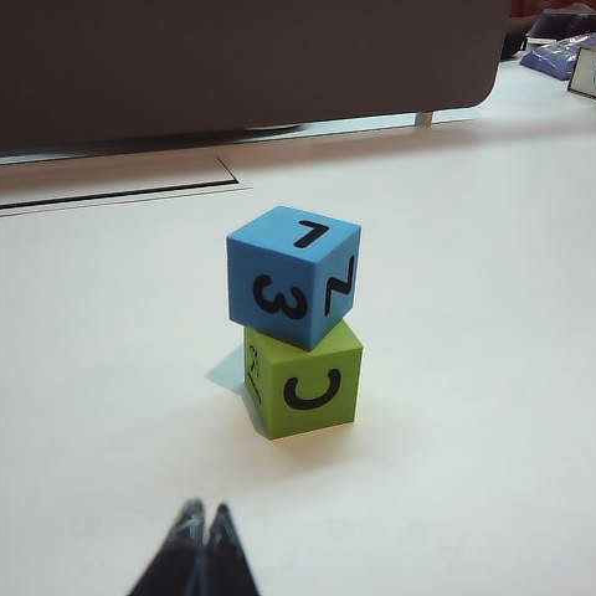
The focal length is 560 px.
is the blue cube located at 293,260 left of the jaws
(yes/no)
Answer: No.
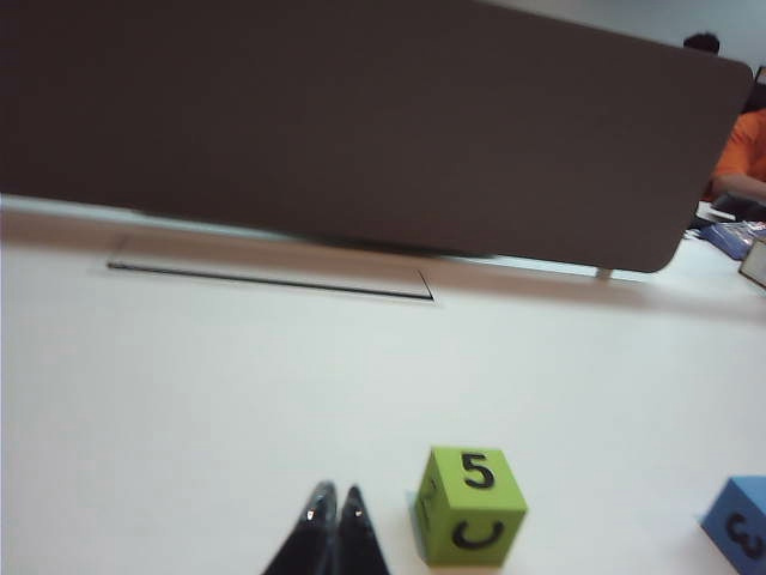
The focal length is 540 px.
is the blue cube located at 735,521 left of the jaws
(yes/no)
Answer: No.
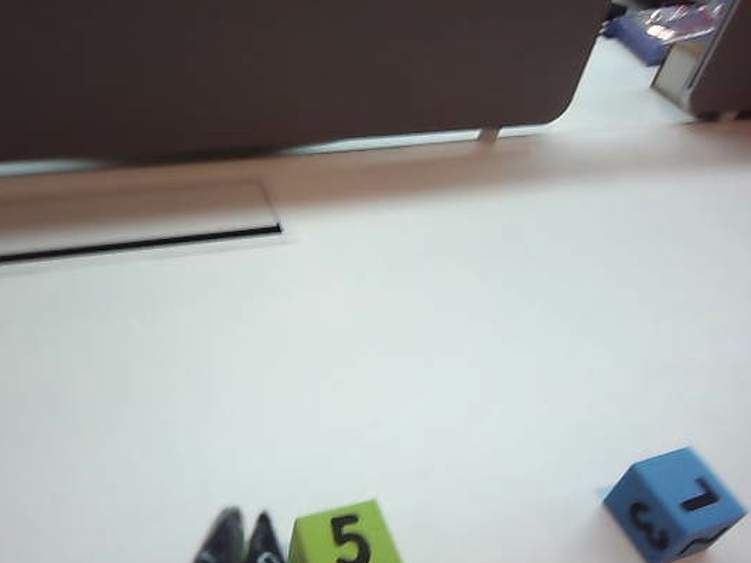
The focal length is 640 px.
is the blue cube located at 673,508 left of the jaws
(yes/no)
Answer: No.
